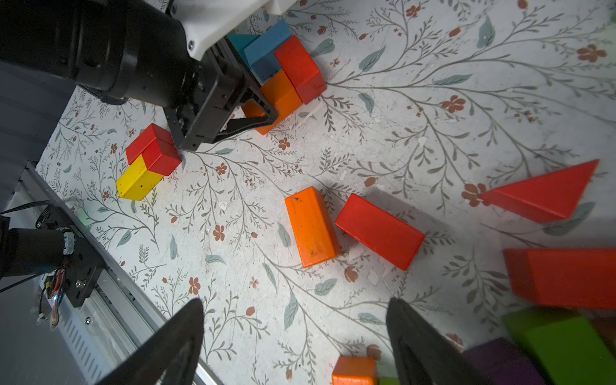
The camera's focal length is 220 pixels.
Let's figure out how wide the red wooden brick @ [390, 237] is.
2.9 centimeters.
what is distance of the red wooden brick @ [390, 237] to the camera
16.0 centimeters.
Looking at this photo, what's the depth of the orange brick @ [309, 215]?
18.6 centimeters.
